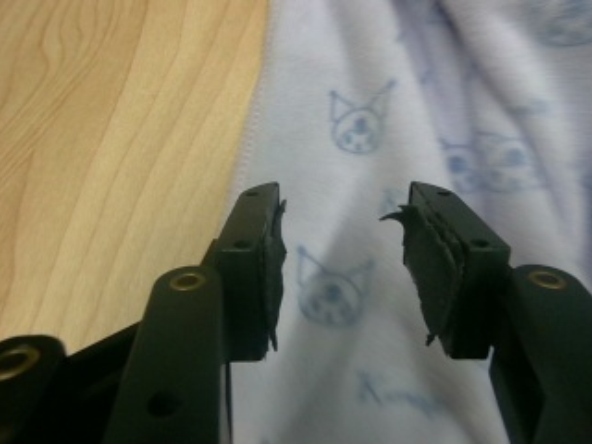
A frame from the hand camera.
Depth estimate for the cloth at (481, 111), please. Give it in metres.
I'd say 0.150 metres.
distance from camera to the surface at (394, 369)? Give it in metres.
0.127 metres, roughly.
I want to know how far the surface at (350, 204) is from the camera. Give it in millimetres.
That's 136 millimetres.
